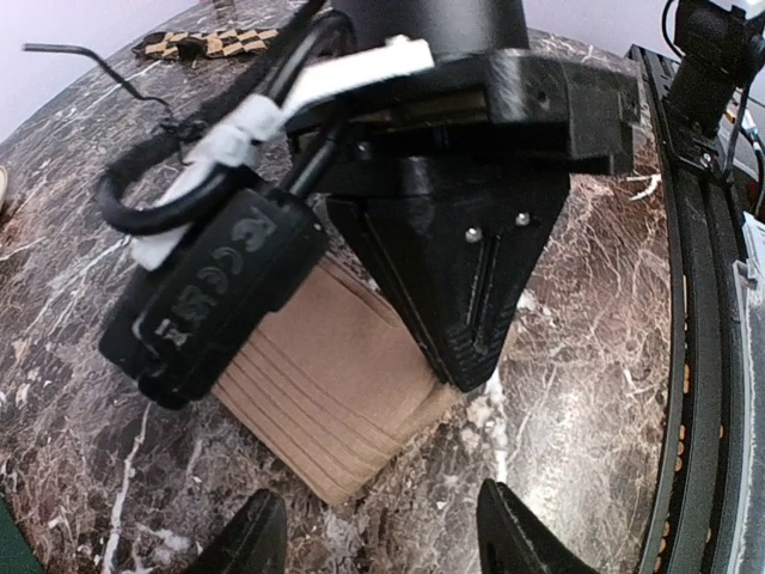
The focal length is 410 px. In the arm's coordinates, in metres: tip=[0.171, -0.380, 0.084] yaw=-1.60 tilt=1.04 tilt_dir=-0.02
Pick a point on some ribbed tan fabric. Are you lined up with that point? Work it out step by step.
Ribbed tan fabric: at (330, 383)
Going straight down, the gripper lands at: (382, 520)
Gap right in the image: about -0.022 m
Gap up in the image: about 0.057 m
Image right, in the arm's axes = (cos(yaw), sin(yaw)) = (cos(-1.60), sin(-1.60)) = (-0.029, -1.000)
Image up, in the arm's axes = (-sin(yaw), cos(yaw)) = (1.000, -0.029)
Move = gap right * image right + gap up * image up = -0.022 * (-0.029, -1.000) + 0.057 * (1.000, -0.029) = (0.058, 0.020) m
Goal = tip + move = (0.171, -0.380) + (0.058, 0.020) = (0.229, -0.360) m
Distance to move = sqrt(0.058^2 + 0.020^2) = 0.061 m
Lined up (within 0.02 m)? 0.061 >= 0.02, so no
